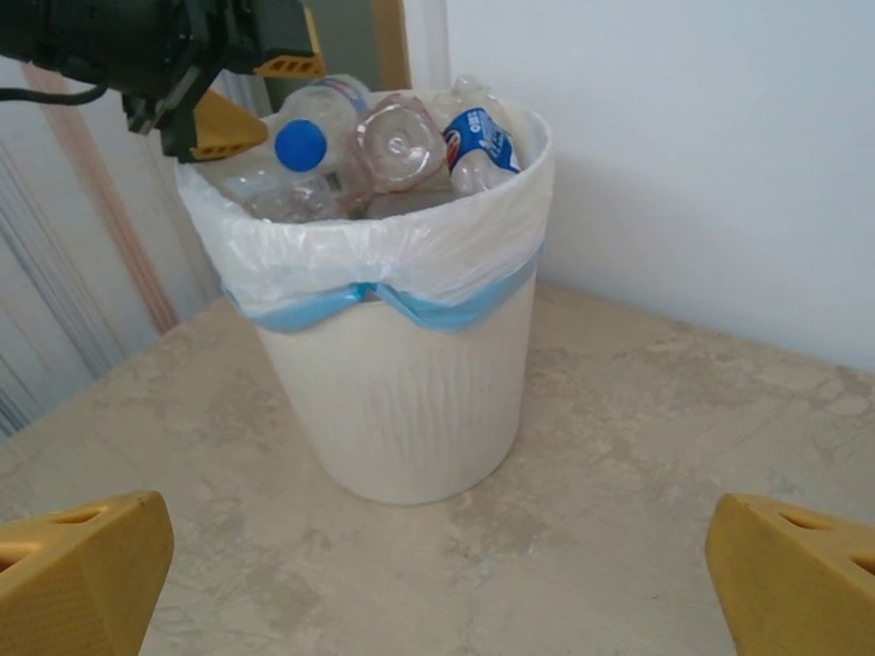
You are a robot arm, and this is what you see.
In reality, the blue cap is 3.0 cm wide.
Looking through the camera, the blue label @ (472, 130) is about 39.6 cm away.
